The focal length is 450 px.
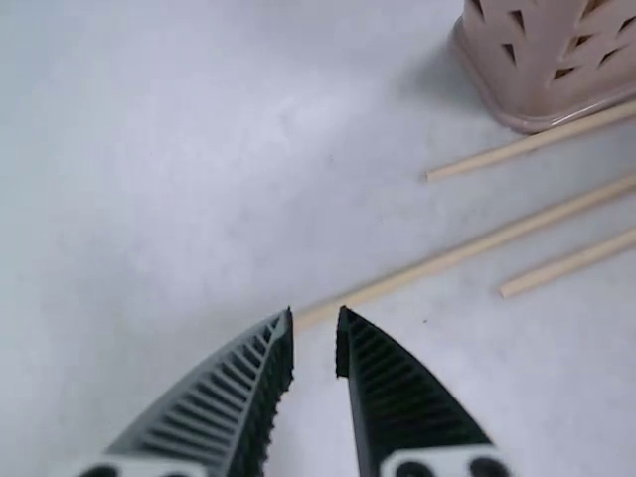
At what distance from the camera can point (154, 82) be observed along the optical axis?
0.203 meters

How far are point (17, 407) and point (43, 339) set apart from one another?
0.027 meters

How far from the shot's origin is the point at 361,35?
7.53 inches

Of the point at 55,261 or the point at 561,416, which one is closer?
the point at 561,416

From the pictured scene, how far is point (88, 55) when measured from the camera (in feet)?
0.703

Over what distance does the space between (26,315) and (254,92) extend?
0.432 ft

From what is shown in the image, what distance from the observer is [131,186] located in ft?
0.628

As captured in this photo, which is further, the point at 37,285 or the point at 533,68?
the point at 37,285

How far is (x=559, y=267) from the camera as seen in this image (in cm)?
15.5

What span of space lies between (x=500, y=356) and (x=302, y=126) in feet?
0.370

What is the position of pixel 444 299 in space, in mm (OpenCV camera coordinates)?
(48, 23, 159)

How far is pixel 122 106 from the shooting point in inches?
7.98

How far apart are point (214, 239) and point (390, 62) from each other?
0.102 m

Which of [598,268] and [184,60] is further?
[184,60]

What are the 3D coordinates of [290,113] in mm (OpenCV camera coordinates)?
(-7, -49, 187)

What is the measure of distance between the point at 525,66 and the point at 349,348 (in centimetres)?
10.7

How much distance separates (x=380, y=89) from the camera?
183 millimetres

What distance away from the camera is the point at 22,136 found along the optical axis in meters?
0.209

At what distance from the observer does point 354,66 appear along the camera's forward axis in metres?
0.188

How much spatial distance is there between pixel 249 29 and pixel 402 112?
0.080 m

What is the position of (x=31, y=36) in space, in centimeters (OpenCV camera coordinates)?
(-13.9, -9.9, 22.6)
